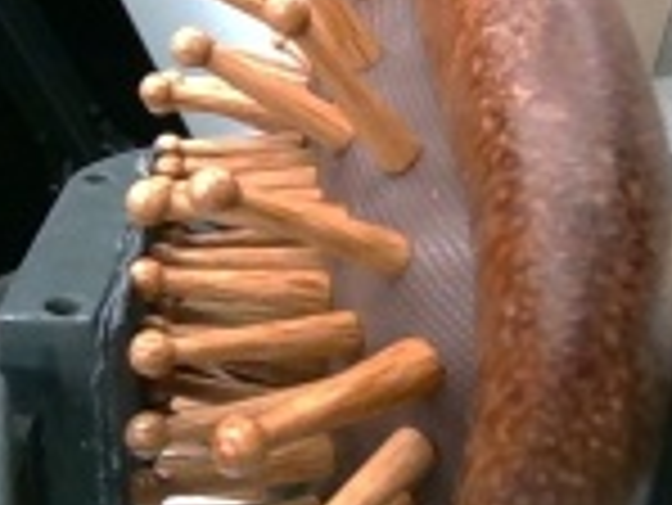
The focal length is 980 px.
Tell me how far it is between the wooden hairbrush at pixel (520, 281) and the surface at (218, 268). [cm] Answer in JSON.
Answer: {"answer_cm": 3.5}
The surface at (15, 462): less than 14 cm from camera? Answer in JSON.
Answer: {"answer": true}
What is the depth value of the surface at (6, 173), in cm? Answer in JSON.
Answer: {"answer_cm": 152.4}
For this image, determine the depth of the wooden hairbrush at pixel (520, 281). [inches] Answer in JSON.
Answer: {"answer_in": 2.6}
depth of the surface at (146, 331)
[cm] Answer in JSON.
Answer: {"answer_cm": 8.5}
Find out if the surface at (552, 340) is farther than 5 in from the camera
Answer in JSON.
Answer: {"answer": false}
